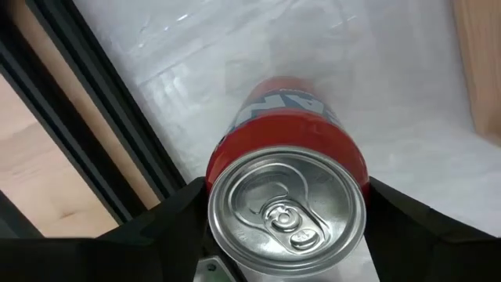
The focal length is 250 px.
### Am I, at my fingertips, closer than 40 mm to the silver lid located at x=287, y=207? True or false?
true

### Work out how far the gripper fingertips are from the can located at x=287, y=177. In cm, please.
2.9 cm

